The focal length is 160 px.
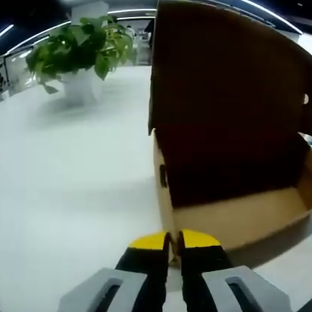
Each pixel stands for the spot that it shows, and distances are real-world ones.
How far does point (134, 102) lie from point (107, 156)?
0.790 feet

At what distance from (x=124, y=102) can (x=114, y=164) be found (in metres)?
0.264

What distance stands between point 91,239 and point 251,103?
0.941 feet

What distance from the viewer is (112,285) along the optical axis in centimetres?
5.1

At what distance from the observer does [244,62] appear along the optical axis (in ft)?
0.482

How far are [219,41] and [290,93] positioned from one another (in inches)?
5.58

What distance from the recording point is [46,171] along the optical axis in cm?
26.3

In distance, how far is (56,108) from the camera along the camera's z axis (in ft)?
1.552

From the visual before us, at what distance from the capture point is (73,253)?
0.524 ft

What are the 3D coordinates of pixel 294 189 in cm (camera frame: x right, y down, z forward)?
(27.8, 6.6, 21.9)

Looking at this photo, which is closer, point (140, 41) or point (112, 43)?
point (112, 43)

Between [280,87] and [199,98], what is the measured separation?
0.133 metres

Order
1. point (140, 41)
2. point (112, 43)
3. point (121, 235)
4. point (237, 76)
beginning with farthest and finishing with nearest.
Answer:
point (140, 41), point (112, 43), point (121, 235), point (237, 76)

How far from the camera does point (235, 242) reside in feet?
0.523

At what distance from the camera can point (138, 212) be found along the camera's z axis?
0.690ft

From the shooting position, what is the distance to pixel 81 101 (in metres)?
0.467

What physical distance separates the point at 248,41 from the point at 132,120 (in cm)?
31.2

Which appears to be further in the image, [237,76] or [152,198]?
[152,198]

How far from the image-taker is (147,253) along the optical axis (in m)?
0.078

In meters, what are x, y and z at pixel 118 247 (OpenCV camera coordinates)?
(-0.052, 0.116, 0.172)

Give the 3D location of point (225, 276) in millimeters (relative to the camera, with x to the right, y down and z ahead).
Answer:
(30, 54, 50)

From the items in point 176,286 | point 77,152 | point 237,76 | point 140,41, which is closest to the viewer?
point 176,286
